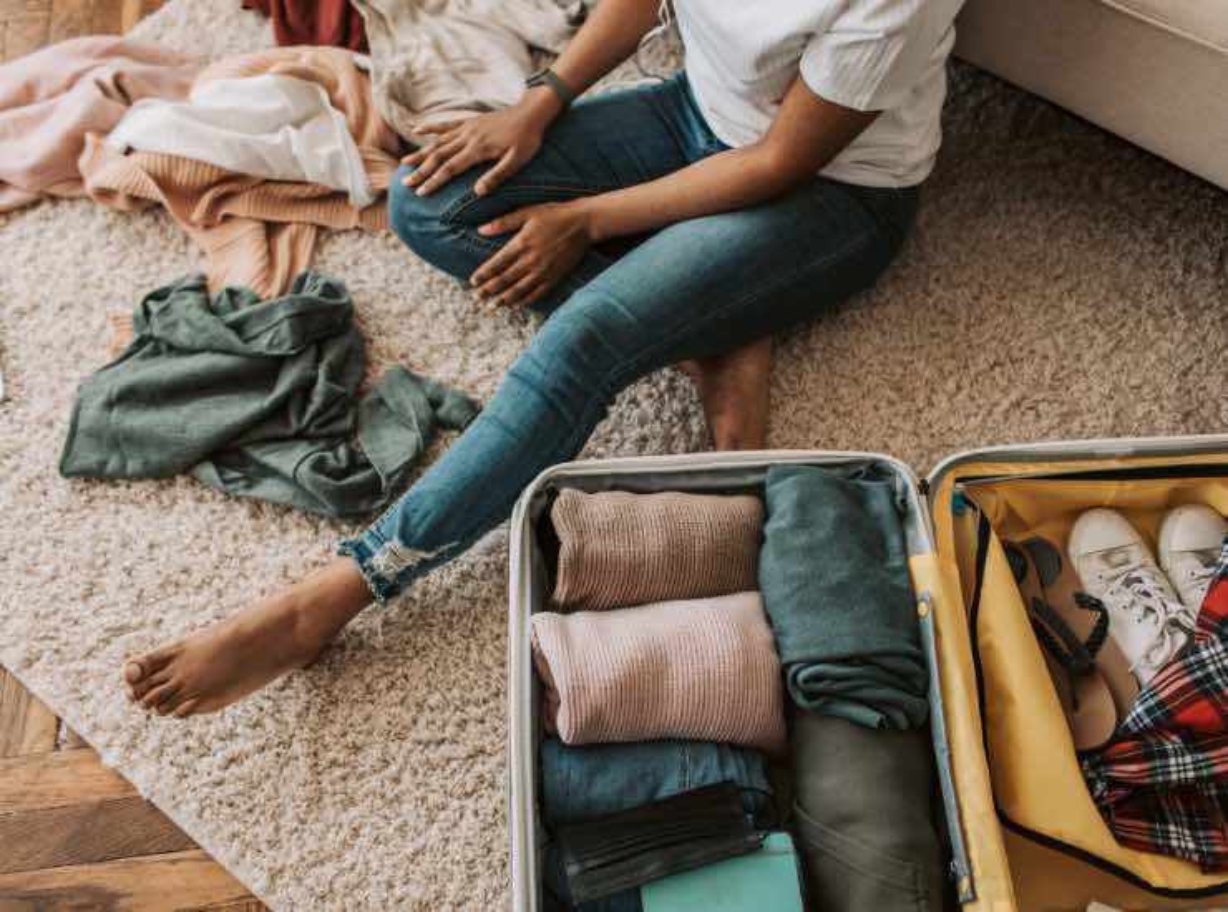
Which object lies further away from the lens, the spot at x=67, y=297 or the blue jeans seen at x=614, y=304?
the spot at x=67, y=297
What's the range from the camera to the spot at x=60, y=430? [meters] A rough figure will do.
2.2 meters
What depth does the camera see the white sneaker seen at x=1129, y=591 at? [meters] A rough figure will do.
1.9 meters
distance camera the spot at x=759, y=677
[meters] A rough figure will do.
1.8 meters
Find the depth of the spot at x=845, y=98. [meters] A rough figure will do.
1.8 meters
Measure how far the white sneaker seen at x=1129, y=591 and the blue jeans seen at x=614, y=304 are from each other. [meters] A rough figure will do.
0.7 meters
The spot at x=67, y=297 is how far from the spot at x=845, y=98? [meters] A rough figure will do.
1.1 meters
